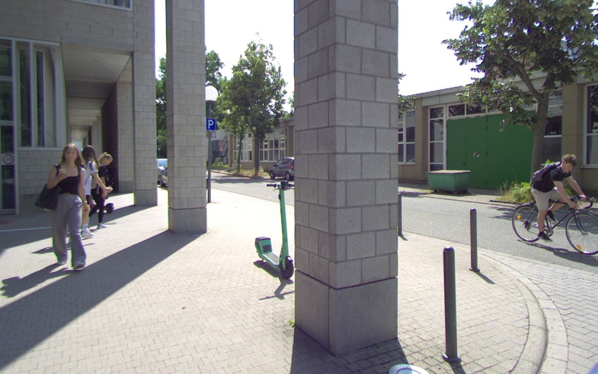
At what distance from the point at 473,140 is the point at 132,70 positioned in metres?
15.8

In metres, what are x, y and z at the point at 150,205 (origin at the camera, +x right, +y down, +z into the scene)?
(-4.75, 0.55, 12.59)

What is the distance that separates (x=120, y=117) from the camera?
17.0 metres

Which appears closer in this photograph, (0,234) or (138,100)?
(0,234)

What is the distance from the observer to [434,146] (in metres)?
21.8

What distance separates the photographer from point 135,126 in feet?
40.0

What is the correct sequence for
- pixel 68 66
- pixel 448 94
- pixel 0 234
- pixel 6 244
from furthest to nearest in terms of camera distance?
1. pixel 448 94
2. pixel 68 66
3. pixel 0 234
4. pixel 6 244

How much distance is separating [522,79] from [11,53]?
18.5 metres

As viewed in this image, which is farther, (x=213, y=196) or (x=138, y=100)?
(x=213, y=196)

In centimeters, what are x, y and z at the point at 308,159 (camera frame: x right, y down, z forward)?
(8, -23, 332)

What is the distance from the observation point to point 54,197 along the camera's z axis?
5.06 meters

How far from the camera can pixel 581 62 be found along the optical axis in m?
12.4

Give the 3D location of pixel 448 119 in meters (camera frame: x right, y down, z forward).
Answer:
(7.90, -3.44, 20.70)

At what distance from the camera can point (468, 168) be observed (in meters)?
19.9

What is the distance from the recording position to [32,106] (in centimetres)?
1084

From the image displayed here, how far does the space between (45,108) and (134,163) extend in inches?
124

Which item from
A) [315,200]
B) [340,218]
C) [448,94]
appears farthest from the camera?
[448,94]

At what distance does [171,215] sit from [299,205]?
5177 mm

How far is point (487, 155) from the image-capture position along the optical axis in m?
19.0

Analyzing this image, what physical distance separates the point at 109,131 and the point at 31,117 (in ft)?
31.4

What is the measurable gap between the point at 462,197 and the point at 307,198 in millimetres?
13441

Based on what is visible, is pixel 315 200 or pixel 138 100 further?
pixel 138 100

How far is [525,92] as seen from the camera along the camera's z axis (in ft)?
45.7
